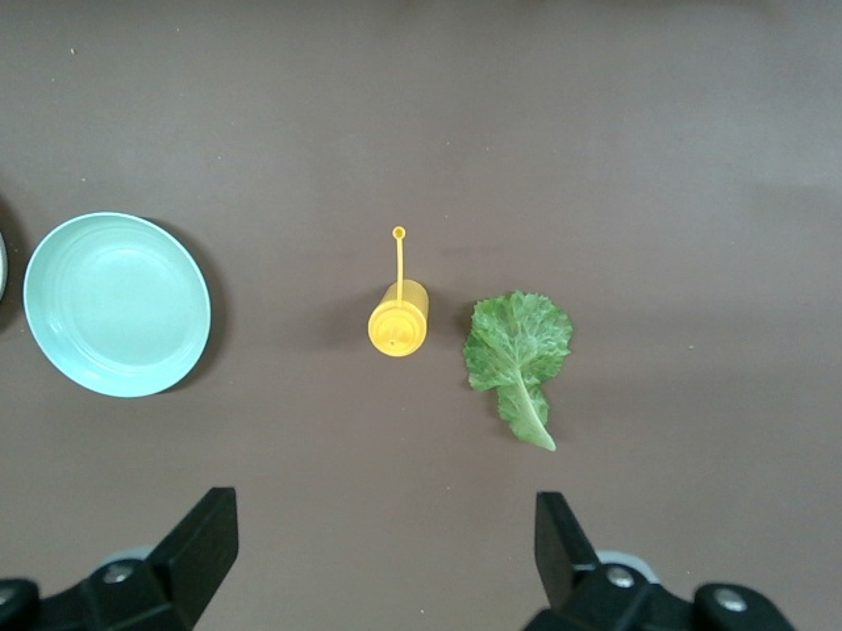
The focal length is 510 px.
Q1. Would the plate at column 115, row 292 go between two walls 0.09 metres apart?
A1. No

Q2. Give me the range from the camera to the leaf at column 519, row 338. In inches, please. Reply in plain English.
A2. The leaf at column 519, row 338 has a depth from the camera of 21.2 inches.

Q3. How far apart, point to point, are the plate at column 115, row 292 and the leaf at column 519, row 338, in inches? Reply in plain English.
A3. The actual distance between the plate at column 115, row 292 and the leaf at column 519, row 338 is close to 17.3 inches.

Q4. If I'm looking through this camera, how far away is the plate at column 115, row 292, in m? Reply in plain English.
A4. From the viewpoint of this photo, the plate at column 115, row 292 is 0.551 metres away.

